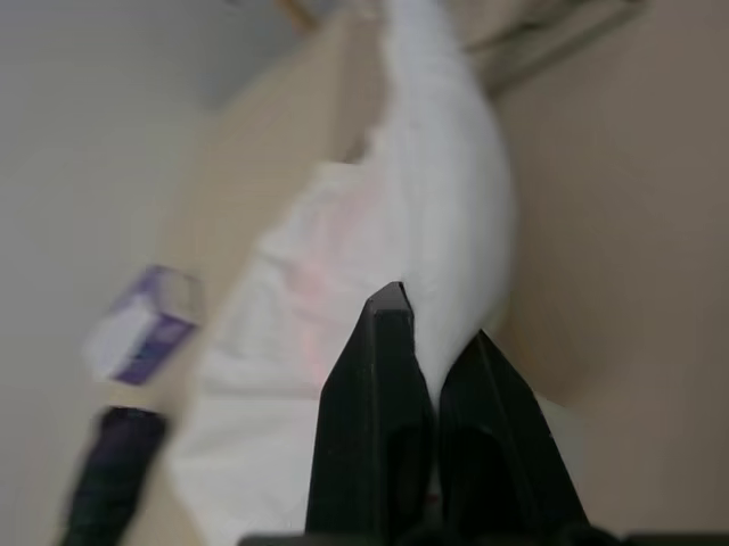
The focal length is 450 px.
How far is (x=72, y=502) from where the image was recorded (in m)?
0.408

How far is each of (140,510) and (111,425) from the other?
0.084 metres

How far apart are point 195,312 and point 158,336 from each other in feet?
0.154

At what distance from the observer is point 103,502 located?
1.352ft

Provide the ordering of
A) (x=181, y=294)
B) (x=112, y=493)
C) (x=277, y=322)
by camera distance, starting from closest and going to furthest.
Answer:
(x=277, y=322), (x=112, y=493), (x=181, y=294)

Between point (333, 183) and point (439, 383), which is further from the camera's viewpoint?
point (333, 183)

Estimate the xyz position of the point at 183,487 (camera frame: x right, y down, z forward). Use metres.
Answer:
(-0.138, 0.167, 0.349)

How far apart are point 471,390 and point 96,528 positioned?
0.480 metres

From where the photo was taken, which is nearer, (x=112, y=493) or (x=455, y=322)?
(x=455, y=322)

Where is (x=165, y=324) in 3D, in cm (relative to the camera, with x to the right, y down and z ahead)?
(-21.7, 5.6, 50.2)

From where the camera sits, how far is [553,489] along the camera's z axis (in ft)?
0.189

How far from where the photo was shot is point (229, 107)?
2.728 ft

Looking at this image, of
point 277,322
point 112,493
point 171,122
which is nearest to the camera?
point 277,322

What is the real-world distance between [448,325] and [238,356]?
31.4 centimetres

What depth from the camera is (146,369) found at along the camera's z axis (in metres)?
0.525

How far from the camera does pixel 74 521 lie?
15.79 inches

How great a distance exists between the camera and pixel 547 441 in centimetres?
6.0

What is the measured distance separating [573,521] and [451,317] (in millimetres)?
31

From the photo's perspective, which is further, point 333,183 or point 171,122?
point 171,122

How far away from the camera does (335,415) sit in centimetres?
6.1

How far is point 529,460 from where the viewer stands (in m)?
0.058

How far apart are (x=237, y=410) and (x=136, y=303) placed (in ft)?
0.780

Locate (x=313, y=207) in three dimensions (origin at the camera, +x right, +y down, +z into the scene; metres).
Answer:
(-0.041, -0.059, 0.394)
